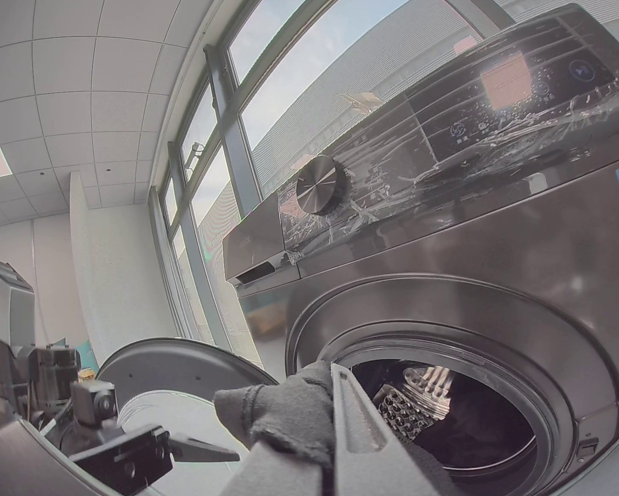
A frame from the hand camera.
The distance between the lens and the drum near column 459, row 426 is 1 ft.
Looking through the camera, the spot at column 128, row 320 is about 9 ft away.
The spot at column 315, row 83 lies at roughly 3 ft from the camera.
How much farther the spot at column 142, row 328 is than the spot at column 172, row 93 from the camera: 3 ft.
